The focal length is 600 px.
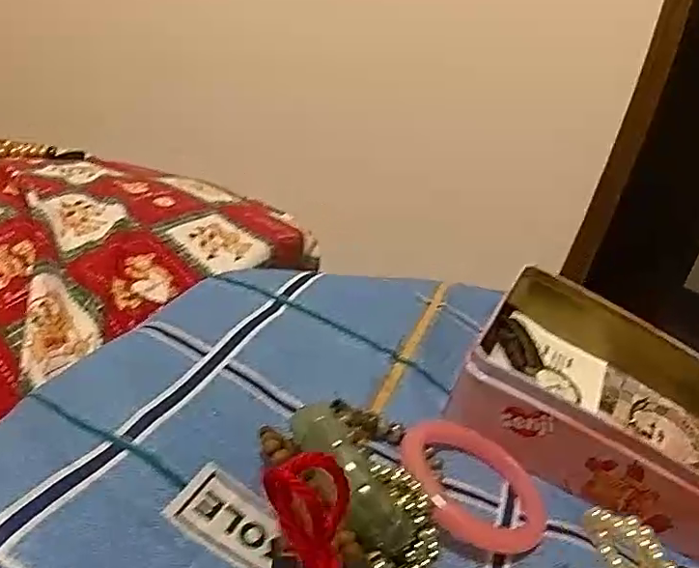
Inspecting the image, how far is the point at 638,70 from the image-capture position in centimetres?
118.8

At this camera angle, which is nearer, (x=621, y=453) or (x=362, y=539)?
(x=362, y=539)

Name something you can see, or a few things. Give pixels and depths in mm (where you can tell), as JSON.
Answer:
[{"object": "pearl necklace", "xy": [625, 539]}, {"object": "blue checked cloth", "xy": [74, 529], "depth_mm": 165}, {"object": "red cord bracelet", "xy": [306, 500]}]

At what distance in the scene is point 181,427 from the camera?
0.234 m

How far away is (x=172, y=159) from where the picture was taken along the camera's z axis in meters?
1.498

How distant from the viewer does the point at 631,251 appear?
2.879 meters

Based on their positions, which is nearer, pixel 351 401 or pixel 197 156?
pixel 351 401

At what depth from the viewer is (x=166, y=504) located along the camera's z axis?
0.639 feet

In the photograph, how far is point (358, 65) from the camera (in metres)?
1.325

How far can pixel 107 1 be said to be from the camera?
134.5 cm

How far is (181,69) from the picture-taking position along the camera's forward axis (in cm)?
139.3

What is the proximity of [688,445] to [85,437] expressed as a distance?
37.0 cm

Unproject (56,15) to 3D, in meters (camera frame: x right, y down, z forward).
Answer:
(-0.763, -0.782, 1.375)

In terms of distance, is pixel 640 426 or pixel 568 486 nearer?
pixel 568 486

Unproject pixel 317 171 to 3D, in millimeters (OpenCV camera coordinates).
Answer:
(-76, -279, 1446)

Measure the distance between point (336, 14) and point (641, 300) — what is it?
2283 mm

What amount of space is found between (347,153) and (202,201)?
3.036 ft

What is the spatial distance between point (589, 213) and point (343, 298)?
3.766ft
